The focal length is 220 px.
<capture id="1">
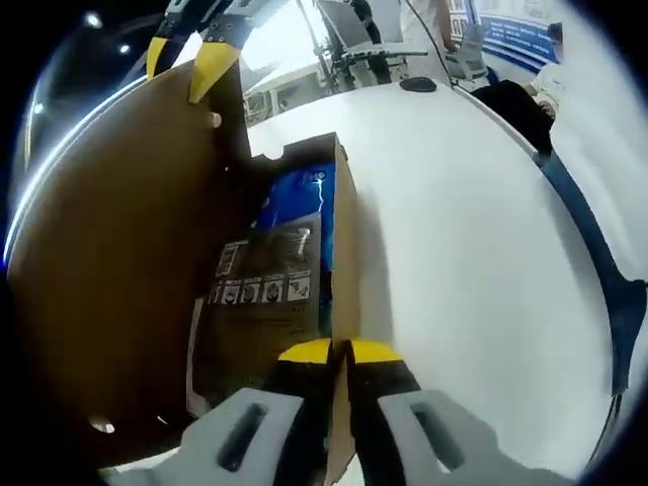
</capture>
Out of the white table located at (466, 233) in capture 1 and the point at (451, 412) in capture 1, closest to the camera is the point at (451, 412) in capture 1.
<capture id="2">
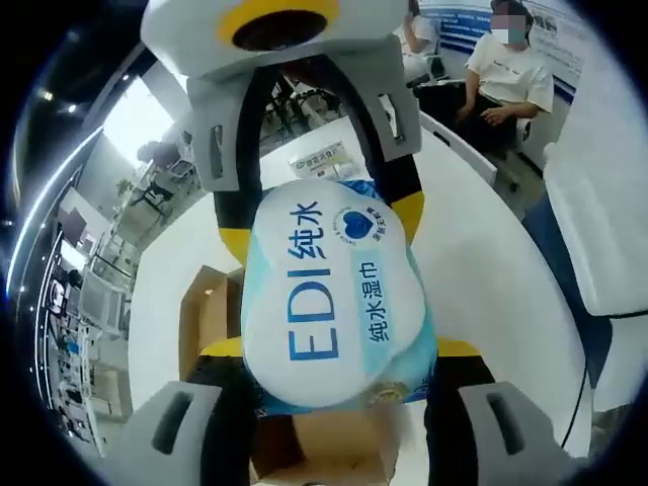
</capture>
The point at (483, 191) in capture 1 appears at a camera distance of twenty-two centimetres.
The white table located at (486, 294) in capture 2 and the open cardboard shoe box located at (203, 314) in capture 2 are forty-four centimetres apart.
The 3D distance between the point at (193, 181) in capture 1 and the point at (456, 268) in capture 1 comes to twenty-six centimetres.
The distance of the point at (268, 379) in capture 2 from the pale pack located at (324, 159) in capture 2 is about forty-one centimetres.
